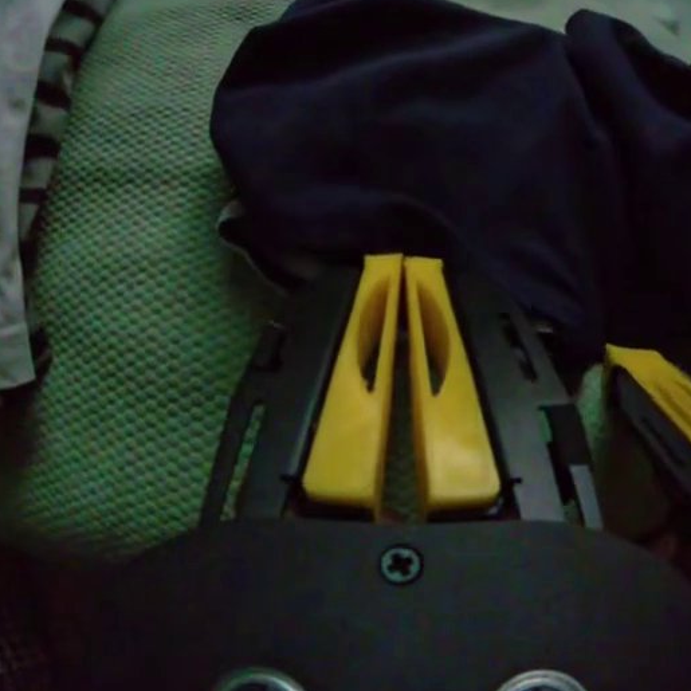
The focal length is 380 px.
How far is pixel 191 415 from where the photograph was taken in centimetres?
25.3

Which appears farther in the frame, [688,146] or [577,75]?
[577,75]

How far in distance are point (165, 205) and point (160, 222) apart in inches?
0.57

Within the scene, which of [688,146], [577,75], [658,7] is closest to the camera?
[688,146]

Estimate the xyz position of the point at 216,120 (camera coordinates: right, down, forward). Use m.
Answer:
(-0.103, -0.163, 0.243)

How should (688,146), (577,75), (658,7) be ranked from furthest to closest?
(658,7), (577,75), (688,146)

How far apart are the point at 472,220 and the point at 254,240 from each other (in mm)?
165

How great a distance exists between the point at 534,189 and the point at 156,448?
0.358 meters

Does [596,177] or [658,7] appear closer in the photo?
[596,177]

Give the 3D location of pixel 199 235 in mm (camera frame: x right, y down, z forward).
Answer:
(-117, -82, 278)

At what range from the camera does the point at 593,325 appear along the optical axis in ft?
0.821

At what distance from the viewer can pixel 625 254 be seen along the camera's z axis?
0.849ft

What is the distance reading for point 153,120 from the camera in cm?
29.4

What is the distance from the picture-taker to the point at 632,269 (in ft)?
0.848

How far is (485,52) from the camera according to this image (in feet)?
0.955

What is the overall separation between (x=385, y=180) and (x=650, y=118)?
282 mm

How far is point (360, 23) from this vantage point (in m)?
0.267

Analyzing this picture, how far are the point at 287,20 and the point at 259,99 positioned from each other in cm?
8.6

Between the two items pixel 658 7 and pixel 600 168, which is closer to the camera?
pixel 600 168

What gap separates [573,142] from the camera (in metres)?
0.275

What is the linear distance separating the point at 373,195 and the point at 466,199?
0.079 m

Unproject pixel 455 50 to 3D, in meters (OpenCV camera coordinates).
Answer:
(0.102, -0.291, 0.287)

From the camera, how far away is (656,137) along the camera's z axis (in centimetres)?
23.4
